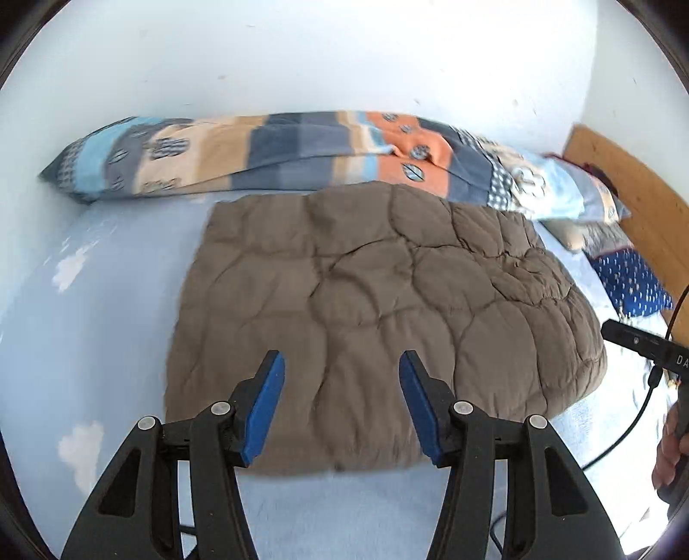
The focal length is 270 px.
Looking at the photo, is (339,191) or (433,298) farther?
(339,191)

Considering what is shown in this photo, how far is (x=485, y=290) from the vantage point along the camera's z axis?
0.239 meters

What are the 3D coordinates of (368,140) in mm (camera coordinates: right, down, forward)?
(59, -335, 530)

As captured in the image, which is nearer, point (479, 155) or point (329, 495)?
point (329, 495)

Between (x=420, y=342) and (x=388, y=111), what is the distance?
91.7 centimetres

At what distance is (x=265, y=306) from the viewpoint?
0.218m

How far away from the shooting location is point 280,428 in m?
0.165

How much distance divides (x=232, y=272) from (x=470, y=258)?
245mm

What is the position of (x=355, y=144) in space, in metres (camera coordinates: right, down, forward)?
(0.028, -0.312, 0.516)

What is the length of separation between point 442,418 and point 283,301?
0.173 metres

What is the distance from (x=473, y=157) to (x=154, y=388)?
741 mm

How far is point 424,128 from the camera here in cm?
69.6

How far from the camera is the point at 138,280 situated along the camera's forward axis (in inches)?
13.04

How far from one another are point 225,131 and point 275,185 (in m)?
0.188

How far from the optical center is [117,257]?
0.360 metres

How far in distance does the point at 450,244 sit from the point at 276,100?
33.68 inches

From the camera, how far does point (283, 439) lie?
162mm

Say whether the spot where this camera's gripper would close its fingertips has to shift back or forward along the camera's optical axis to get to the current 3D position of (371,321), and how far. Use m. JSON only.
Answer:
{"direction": "forward", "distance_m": 0.078}

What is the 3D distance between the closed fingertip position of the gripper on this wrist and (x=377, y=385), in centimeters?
6.6

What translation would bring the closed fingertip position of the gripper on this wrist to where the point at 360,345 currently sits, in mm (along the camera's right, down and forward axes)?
(14, 8, 67)

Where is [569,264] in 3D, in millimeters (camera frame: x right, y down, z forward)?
(594, -63, 504)

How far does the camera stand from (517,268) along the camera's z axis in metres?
0.287

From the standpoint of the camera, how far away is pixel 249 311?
0.703 ft

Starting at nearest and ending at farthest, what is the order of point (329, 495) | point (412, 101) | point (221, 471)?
point (221, 471), point (329, 495), point (412, 101)

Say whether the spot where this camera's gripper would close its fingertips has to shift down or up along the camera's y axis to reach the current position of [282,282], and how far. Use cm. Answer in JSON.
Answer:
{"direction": "up", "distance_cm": 4.0}

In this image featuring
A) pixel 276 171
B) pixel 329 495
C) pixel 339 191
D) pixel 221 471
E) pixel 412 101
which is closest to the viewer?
pixel 221 471
